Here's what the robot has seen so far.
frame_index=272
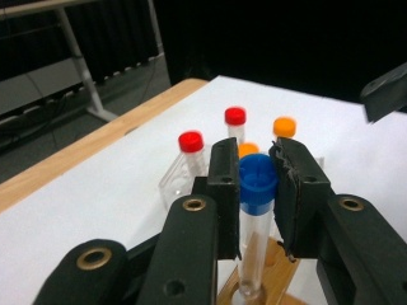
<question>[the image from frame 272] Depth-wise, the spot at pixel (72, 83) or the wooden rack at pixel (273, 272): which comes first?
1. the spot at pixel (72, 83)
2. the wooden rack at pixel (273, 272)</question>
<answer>2</answer>
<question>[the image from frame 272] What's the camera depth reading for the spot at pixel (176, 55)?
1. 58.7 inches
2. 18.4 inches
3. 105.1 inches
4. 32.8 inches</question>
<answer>1</answer>
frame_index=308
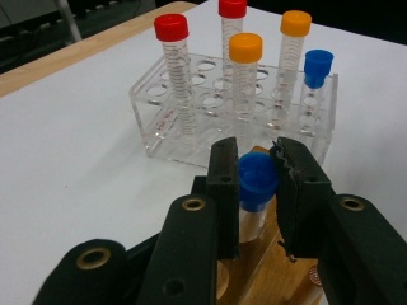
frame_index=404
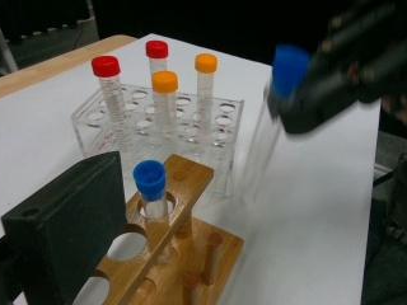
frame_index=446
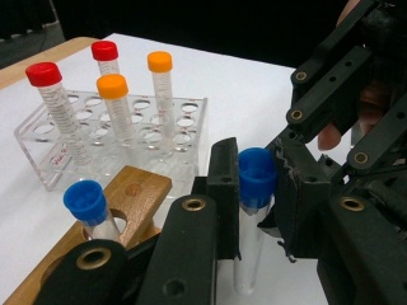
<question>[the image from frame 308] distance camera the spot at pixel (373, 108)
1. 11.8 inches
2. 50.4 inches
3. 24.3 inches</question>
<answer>1</answer>
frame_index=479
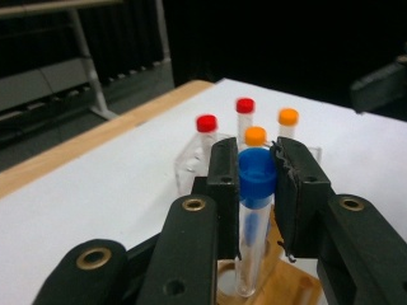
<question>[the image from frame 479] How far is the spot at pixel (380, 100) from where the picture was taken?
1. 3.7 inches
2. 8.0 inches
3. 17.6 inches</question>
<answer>2</answer>
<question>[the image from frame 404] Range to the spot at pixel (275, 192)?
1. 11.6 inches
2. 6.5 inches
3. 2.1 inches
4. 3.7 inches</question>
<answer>1</answer>
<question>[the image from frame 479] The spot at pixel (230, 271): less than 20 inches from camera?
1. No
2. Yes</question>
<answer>2</answer>
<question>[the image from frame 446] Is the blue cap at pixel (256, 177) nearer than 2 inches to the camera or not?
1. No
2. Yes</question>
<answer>1</answer>
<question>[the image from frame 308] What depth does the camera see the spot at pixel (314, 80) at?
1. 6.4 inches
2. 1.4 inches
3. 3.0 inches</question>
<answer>1</answer>
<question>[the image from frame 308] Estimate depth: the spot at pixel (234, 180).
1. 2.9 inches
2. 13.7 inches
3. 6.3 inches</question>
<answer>1</answer>
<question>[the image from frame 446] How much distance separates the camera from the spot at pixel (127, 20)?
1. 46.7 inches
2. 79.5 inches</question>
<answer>1</answer>
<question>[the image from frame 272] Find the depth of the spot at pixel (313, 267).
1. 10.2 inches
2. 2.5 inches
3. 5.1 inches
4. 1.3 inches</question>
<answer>1</answer>
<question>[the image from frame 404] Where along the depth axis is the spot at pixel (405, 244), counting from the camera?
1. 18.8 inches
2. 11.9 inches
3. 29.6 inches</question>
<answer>2</answer>
